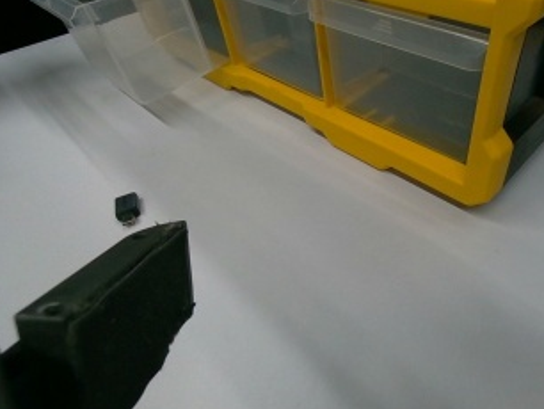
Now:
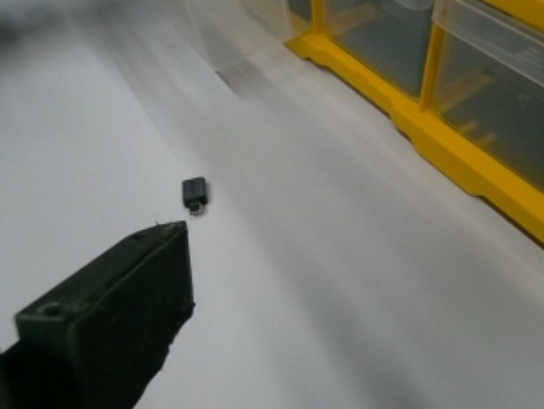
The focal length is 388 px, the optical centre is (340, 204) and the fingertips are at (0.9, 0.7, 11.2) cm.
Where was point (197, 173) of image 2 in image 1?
[129, 190]
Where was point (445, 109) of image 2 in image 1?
[348, 102]
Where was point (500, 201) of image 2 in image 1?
[405, 168]
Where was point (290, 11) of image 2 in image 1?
[208, 49]
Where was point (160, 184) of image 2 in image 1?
[94, 206]
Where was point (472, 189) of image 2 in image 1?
[381, 164]
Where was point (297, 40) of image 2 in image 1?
[218, 71]
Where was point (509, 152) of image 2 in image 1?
[407, 126]
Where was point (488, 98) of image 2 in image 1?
[385, 89]
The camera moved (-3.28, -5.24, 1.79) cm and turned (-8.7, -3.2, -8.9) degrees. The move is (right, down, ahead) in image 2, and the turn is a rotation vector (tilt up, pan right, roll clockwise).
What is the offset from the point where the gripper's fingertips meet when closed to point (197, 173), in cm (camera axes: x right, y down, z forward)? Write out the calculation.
In image 1: (129, 190)
Lens distortion: small
With the camera's turn undone = (129, 190) rotated by (8.7, 3.2, 8.9) degrees = (161, 101)
Disparity in y = 101 - 173 = -72 px
Pixels from centre = 101 - 204 = -103 px
Depth = (focal length × move down - pixels from centre × move ahead) / disparity = (388 × (-5.24) - (-103) × 1.79) / (-72) = (-2033.12 - (-184.37)) / (-72) = -1848.75 / (-72) = 25.7 cm
Right of the camera = (x - centre x) × depth / focal length = (197 - 340) × 25.7 / 388 = -9.5 cm
Down from the camera = (y - centre y) × depth / focal length = (173 - 204) × 25.7 / 388 = -2.1 cm
From the fingertips = (right, down, depth) - fingertips = (-9.5, -2.1, 25.7) - (0.9, 0.7, 11.2) = (-10.4, -2.8, 14.5) cm
Between the fingers? no
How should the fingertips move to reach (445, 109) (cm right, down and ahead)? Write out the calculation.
In image 1: (348, 102)
Lens distortion: small
With the camera's turn undone = (348, 102) rotated by (8.7, 3.2, 8.9) degrees = (392, 40)
Disparity in y = 40 - 109 = -69 px
Pixels from centre = 40 - 204 = -164 px
Depth = (focal length × move down - pixels from centre × move ahead) / disparity = (388 × (-5.24) - (-164) × 1.79) / (-69) = (-2033.12 - (-293.56)) / (-69) = -1739.56 / (-69) = 25.2 cm
Right of the camera = (x - centre x) × depth / focal length = (445 - 340) × 25.2 / 388 = 6.8 cm
Down from the camera = (y - centre y) × depth / focal length = (109 - 204) × 25.2 / 388 = -6.2 cm
From the fingertips = (right, down, depth) - fingertips = (6.8, -6.2, 25.2) - (0.9, 0.7, 11.2) = (5.9, -6.9, 14.0) cm
Between the fingers? no
